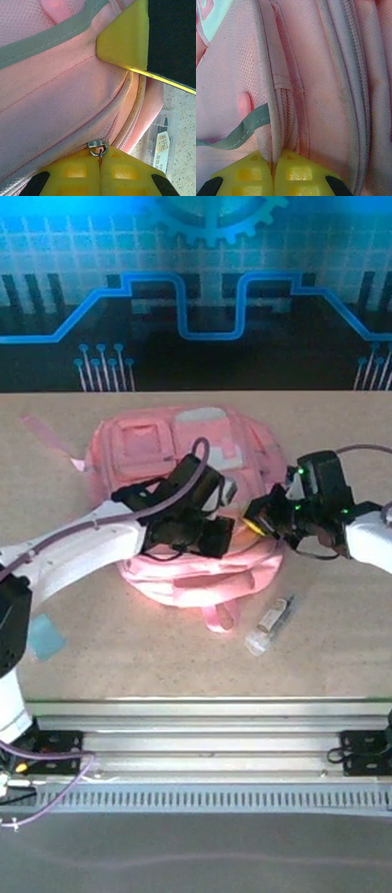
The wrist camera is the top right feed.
Q: how much do we shift the wrist sideways to center the fingers on the grey trim strip at 236,134
Measure in metres. Just the number. Count left as positive.
A: +0.024
Q: would 0.03 metres of forward travel leave the gripper short of the grey trim strip at 236,134
A: Nope
Q: Is the grey trim strip at 236,134 higher or lower than the gripper's aim point in the wrist camera, and by what distance? Measure in metres. Just the number. Use signs: + is down.
A: -0.008
